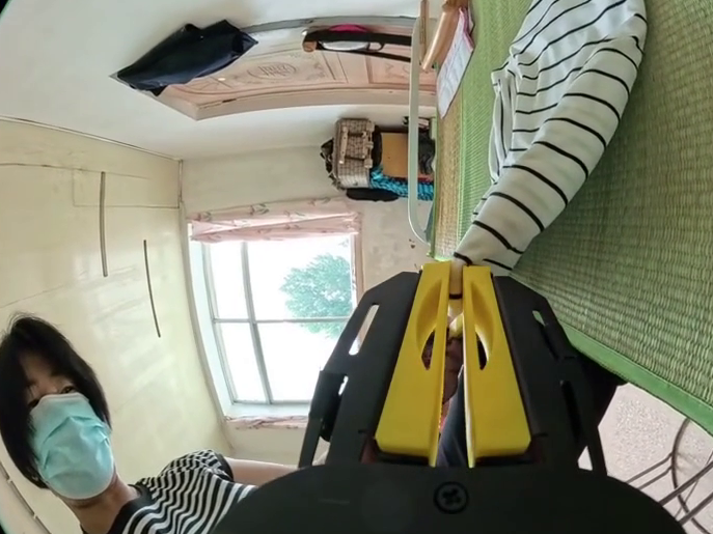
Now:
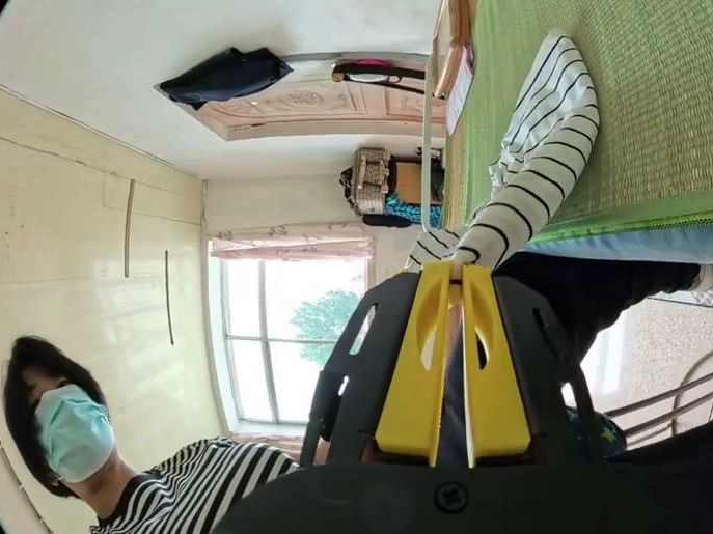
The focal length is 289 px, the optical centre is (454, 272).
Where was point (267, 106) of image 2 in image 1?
[235, 81]
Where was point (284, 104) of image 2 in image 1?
[255, 77]
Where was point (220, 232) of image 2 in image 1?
[199, 214]
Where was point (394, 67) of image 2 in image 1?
[376, 33]
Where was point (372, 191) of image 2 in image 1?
[354, 166]
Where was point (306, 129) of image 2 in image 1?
[281, 101]
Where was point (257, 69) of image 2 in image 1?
[217, 46]
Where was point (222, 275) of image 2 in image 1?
[204, 258]
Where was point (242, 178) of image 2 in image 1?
[218, 156]
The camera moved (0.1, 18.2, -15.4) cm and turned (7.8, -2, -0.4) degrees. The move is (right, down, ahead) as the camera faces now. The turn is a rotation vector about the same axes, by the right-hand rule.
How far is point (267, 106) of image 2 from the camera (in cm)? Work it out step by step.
In image 1: (235, 81)
Lens distortion: too large to triangulate
Depth by eye ≈ 197.6 cm
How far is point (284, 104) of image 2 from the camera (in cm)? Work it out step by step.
In image 1: (255, 77)
Lens distortion: too large to triangulate
Depth by eye ≈ 199.7 cm
